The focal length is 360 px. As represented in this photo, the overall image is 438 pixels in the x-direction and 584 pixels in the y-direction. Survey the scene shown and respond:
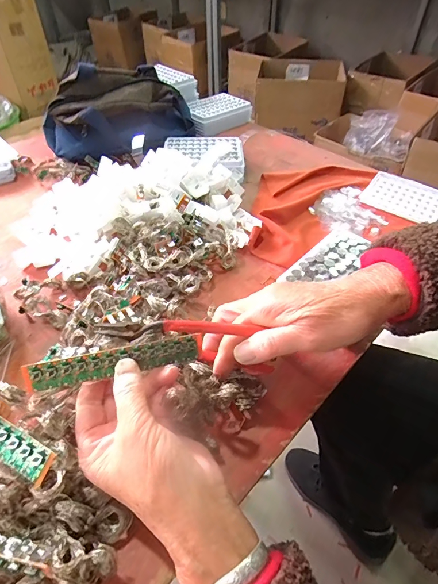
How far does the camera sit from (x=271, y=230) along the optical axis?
18.20 inches

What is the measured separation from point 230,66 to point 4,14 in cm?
100.8

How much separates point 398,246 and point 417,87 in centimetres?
172.8

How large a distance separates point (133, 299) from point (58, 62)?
8.450ft

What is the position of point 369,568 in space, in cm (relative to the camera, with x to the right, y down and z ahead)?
(27.8, 51.3, 65.8)

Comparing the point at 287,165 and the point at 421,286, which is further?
the point at 287,165

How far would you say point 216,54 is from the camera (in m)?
1.722

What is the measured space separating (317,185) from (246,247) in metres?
0.190

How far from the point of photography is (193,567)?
193 millimetres

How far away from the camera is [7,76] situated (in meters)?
1.735

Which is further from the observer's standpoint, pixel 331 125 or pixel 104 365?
pixel 331 125

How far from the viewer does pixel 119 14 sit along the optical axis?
7.475ft

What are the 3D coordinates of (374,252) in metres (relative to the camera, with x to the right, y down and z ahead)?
(0.130, -0.033, 0.296)

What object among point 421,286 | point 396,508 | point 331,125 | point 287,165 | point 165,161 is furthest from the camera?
point 331,125

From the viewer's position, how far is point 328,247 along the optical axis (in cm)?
41.1

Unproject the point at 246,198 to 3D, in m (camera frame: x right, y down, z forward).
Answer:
(0.041, -0.138, 0.523)

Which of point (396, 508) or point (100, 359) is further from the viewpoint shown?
point (396, 508)

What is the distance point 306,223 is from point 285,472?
558 mm

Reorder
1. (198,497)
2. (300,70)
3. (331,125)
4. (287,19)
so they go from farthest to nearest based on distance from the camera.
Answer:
(287,19) > (300,70) > (331,125) > (198,497)

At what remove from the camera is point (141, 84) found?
0.594 metres

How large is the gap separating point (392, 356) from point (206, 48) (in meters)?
1.804

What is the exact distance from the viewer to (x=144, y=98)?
23.40 inches

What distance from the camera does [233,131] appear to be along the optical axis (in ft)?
2.173
